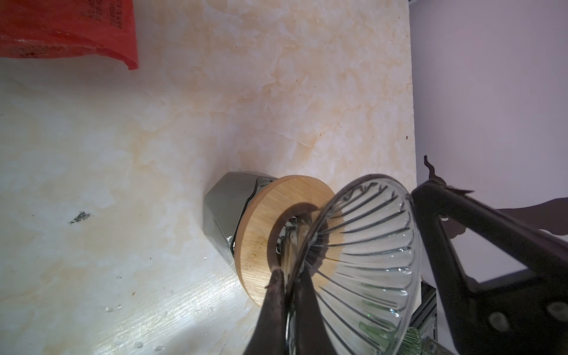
Input: how far away is the spot at pixel [520, 201] from the camera in this shot
Measure in centimeters. Number only.
Output: 39.3
Input: Which has the larger depth value, the spot at pixel [172, 344] or the spot at pixel [452, 255]?
Output: spot at pixel [172, 344]
Input: Checking: how far is the spot at pixel [182, 267] from my camera right now in centimeters? Number only.
Output: 20.7
Input: Report the depth value at the spot at pixel [117, 177]. Measure in centimeters. Number only.
Output: 17.6
Input: Out of the spot at pixel [197, 247] and the spot at pixel [109, 82], which one is the farther away?
Output: spot at pixel [197, 247]
Input: Quick check: how far is the spot at pixel [520, 201] from the spot at pixel [182, 267] in centimeters? Number only.
Output: 60.3
